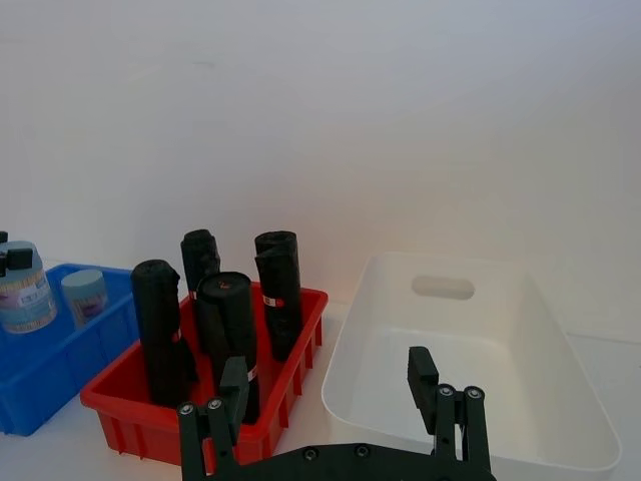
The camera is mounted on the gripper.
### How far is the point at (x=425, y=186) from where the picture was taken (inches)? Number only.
20.7

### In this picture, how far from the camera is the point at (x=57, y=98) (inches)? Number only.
24.8

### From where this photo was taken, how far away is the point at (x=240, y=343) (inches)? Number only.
13.6

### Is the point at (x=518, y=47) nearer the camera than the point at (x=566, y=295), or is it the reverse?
point at (x=518, y=47)

